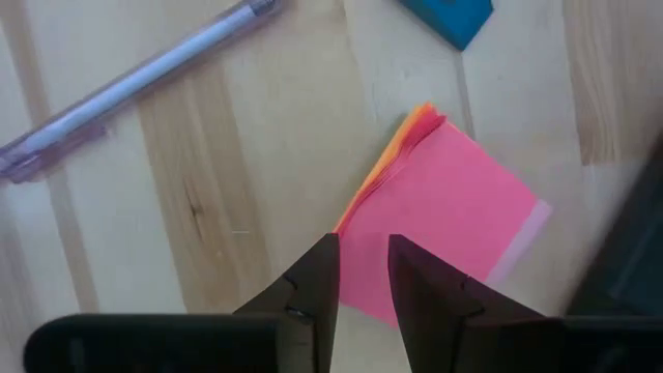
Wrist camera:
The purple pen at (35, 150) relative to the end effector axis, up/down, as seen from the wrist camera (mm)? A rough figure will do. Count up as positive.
22

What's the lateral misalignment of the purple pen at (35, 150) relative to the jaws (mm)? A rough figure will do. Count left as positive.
132

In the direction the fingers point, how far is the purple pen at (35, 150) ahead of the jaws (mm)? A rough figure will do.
37

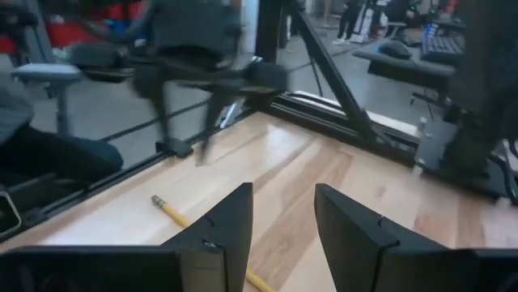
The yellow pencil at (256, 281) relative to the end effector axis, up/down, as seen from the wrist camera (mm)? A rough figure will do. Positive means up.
-138

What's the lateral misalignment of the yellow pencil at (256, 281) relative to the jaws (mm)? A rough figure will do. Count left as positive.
14

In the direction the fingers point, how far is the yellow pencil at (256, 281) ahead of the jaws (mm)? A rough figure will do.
82

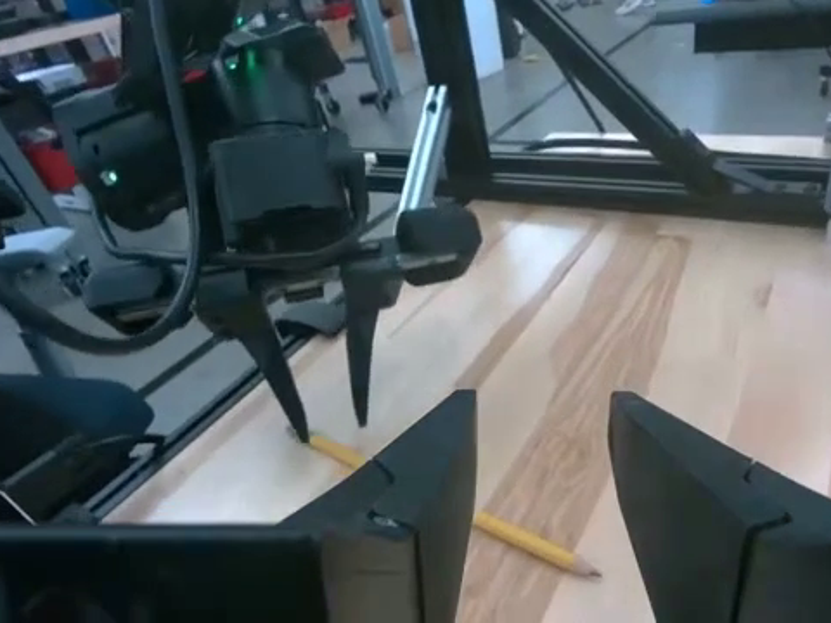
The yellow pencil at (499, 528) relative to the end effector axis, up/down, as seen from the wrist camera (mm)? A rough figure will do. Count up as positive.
-117

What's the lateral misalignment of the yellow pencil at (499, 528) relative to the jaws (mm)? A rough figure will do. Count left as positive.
8

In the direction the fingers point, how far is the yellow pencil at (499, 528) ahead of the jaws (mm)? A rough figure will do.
100

